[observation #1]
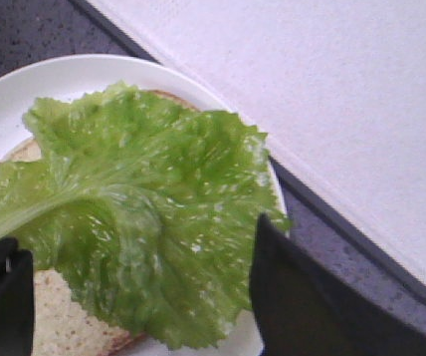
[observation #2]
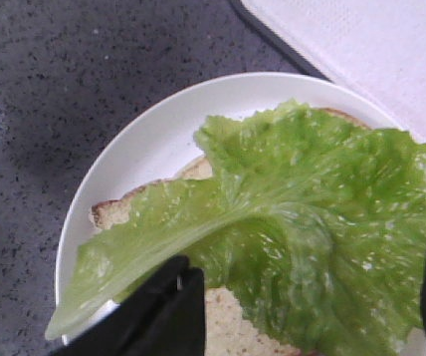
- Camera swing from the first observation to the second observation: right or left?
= left
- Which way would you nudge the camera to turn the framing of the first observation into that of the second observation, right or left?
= left
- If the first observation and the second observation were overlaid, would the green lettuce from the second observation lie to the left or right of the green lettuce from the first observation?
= right
